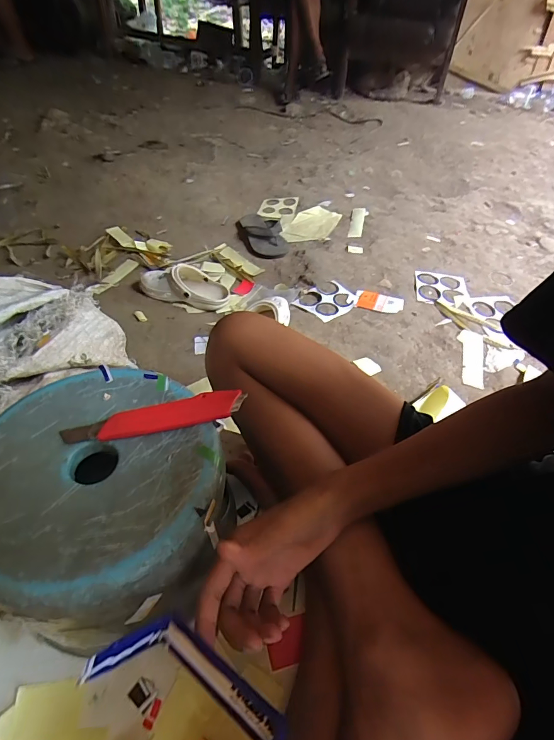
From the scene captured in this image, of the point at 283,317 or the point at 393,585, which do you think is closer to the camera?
the point at 393,585

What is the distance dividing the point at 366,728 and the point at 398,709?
0.091 ft

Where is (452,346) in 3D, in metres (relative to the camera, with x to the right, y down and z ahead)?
(0.389, -0.052, 0.844)

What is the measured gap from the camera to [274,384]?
18.45 inches

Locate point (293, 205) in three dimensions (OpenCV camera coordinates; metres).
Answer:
(0.056, -0.576, 1.331)

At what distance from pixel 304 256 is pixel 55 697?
101.6cm

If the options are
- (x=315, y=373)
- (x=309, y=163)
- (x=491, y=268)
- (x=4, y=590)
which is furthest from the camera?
(x=309, y=163)

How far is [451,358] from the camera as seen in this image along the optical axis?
81.9cm

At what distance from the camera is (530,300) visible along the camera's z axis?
1.165 feet

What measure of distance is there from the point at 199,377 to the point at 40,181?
49.19 inches

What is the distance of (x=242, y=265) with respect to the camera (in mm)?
1103

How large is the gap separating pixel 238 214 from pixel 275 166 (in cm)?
44.2

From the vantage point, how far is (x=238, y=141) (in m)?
1.799

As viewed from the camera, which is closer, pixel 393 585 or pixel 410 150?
pixel 393 585

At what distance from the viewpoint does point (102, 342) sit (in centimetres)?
64.4

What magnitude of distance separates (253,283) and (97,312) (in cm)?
49.9

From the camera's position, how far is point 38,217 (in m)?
1.245

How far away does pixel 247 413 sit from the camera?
1.497ft

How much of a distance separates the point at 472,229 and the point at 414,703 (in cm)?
125.0

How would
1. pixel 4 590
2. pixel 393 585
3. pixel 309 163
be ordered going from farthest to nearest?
1. pixel 309 163
2. pixel 393 585
3. pixel 4 590

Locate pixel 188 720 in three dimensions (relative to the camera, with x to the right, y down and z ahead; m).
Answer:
(-0.080, 0.318, 0.345)

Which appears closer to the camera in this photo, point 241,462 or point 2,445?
point 2,445

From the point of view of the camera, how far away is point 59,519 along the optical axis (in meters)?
0.310
